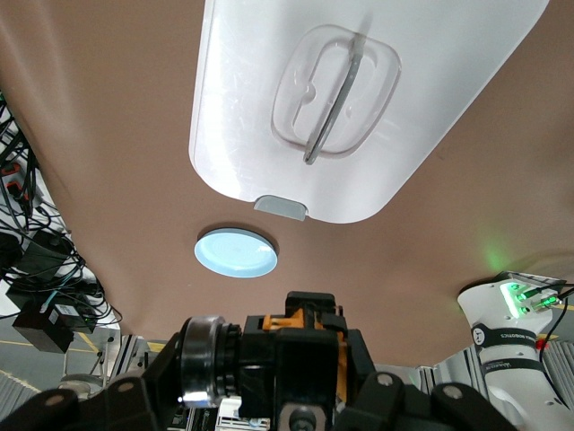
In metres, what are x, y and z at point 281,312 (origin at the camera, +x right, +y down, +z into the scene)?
(-0.023, 0.280, 1.025)

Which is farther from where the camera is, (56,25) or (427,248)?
(427,248)

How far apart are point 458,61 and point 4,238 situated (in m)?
0.956

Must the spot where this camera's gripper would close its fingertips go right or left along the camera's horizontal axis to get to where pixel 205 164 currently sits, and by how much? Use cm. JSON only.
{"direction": "left", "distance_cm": 7.9}

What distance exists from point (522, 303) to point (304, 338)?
2.724 feet

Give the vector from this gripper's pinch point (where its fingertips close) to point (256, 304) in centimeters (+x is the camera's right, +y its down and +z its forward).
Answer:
(-8.2, 19.3, 83.6)

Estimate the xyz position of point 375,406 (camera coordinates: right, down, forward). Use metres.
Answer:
(0.024, 0.052, 0.096)

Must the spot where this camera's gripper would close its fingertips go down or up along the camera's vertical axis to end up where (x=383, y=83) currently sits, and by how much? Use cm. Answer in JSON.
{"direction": "up", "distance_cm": 17.3}

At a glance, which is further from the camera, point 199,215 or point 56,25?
point 199,215

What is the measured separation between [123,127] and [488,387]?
2.843 feet

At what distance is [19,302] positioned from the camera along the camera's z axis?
100.4 cm

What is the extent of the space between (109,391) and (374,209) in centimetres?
35.1

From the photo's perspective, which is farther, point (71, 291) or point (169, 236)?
point (71, 291)

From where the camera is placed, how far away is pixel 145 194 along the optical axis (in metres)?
0.656

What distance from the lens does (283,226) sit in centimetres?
70.3

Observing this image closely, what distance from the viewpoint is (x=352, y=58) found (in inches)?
10.55

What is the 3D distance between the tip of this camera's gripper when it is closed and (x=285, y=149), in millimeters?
232

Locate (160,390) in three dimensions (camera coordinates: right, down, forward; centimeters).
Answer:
(-4.4, 6.0, 12.0)

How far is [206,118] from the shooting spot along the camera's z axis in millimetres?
332

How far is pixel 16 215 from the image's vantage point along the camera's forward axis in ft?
2.325

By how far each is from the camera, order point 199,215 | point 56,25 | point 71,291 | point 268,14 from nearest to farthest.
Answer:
1. point 268,14
2. point 56,25
3. point 199,215
4. point 71,291

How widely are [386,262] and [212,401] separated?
695mm

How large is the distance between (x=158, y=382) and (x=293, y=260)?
0.685m

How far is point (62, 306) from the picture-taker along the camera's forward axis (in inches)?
41.09

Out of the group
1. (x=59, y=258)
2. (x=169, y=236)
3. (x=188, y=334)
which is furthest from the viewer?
(x=59, y=258)

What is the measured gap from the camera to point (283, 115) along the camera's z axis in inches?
12.83

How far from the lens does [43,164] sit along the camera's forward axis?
61.3 centimetres
